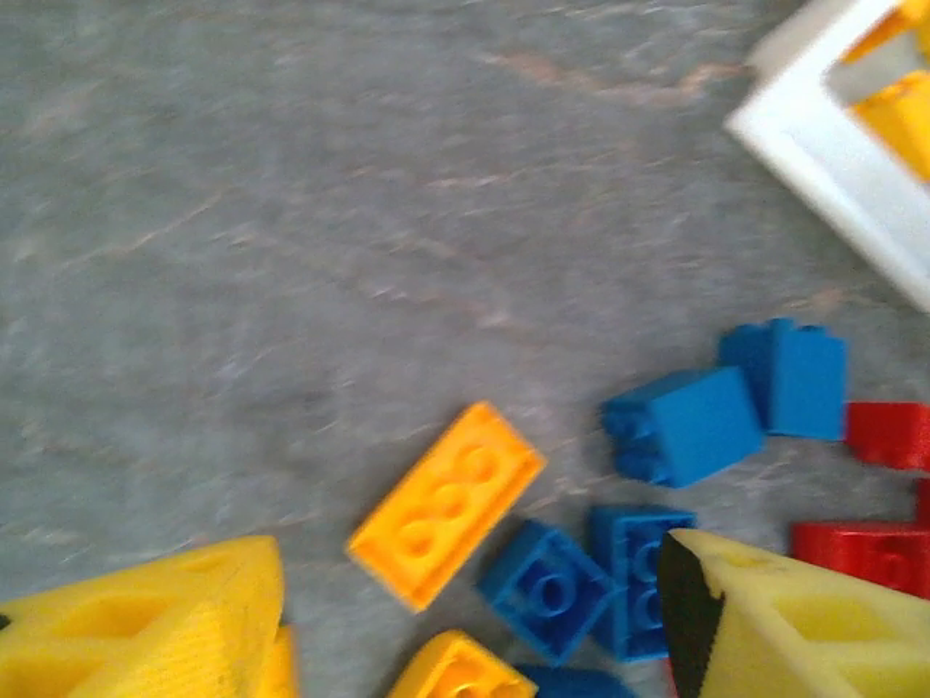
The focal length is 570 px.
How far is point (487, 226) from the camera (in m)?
0.214
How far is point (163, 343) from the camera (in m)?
0.180
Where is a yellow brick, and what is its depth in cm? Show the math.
Position in the image: (446, 502)
Edges: (381, 579), (513, 428)
Apparent span = √((513 − 381)² + (579 − 428)²) = 201 px
True span ≈ 6.4 cm
Depth = focal length × true span ÷ apparent span = 570 × 6.4 ÷ 201 = 18.1 cm
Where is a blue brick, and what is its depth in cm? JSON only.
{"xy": [545, 582], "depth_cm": 19.1}
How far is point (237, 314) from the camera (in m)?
0.187
